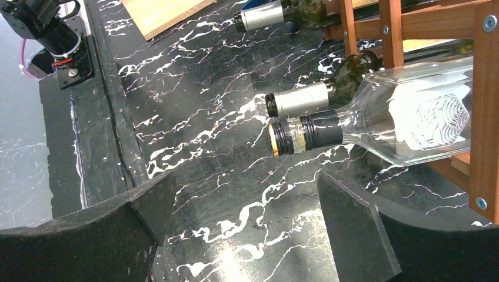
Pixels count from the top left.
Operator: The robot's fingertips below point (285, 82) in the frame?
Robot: yes
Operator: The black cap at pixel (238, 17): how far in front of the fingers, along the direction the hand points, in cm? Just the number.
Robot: 28.6
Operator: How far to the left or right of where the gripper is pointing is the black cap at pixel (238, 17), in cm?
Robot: 1.1 left
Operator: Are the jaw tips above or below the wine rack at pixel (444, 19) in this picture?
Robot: below
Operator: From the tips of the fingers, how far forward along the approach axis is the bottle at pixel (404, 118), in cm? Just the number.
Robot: 4.0
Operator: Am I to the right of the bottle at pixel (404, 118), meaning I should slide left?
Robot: no
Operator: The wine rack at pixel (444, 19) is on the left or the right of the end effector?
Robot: right
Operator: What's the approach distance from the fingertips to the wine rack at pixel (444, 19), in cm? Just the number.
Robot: 8.7
